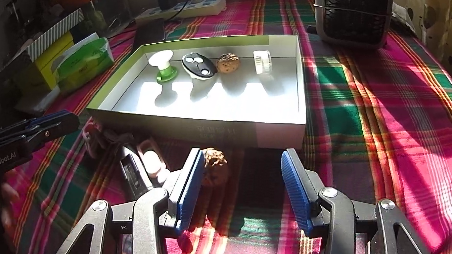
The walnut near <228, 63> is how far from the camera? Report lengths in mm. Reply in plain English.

It's roughly 242 millimeters from the lens.

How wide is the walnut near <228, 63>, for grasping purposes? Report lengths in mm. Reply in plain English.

29 millimeters, roughly.

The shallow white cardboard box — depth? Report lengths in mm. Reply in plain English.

215 millimeters.

